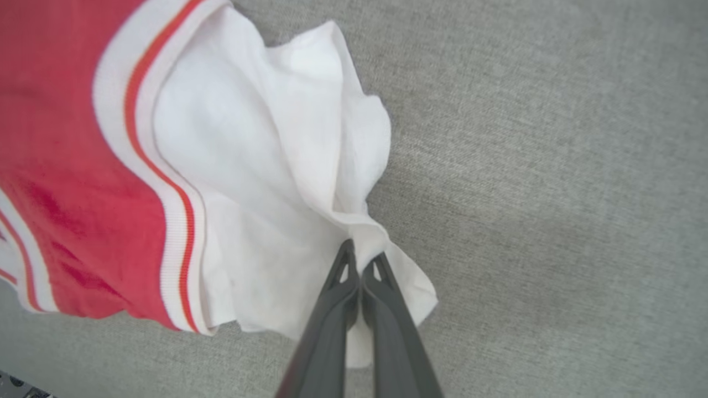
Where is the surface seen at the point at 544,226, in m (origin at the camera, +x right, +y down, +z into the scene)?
(0.080, 0.012, 0.114)

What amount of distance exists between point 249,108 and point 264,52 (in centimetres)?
2.2

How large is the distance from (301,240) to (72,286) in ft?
0.333

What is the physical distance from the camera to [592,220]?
0.114 metres

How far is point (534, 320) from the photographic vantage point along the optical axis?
0.385 ft

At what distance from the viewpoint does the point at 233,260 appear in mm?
109

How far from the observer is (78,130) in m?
0.107

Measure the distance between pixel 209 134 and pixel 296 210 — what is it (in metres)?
0.044

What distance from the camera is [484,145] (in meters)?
0.112

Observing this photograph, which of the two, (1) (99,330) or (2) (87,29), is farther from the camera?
(1) (99,330)

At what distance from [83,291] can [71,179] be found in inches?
1.89

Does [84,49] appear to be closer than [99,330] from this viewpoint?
Yes

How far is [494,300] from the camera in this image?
0.117m

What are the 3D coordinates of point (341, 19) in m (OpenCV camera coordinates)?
(-0.005, -0.072, 0.110)

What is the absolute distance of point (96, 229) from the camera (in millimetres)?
111

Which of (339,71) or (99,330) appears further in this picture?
(99,330)

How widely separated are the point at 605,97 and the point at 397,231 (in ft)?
0.339

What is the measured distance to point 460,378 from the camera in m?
0.121

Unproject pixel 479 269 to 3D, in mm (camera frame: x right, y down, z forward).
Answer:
(53, 30, 116)

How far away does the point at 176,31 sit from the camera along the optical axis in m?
0.100

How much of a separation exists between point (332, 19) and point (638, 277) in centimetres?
17.0
